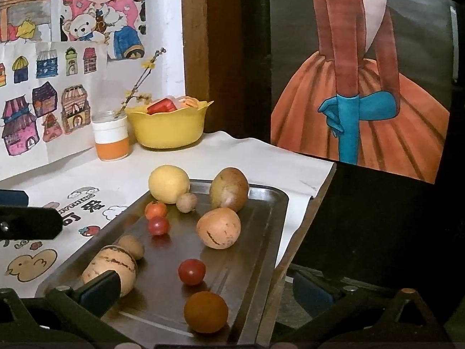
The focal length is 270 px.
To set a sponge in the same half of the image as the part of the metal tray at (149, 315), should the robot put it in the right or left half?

left

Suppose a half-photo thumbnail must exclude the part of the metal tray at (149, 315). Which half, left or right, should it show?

right

